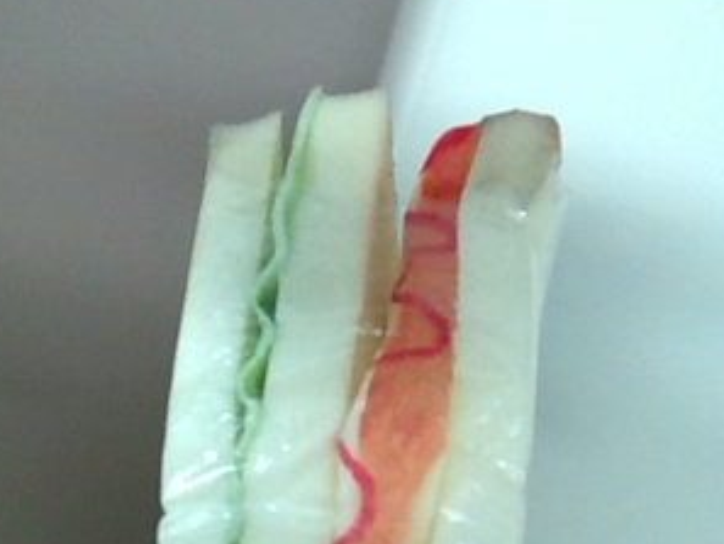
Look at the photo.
Q: How far is the surface at (491, 298) from me, looking through this camera (inches)?
A: Somewhere near 4.6 inches.
Q: the depth at the surface at (359, 340) (inches)?
A: I'd estimate 4.5 inches.
Q: how far apart the surface at (201, 276) and the surface at (225, 454)
(Unit: inches)
A: Roughly 1.0 inches.
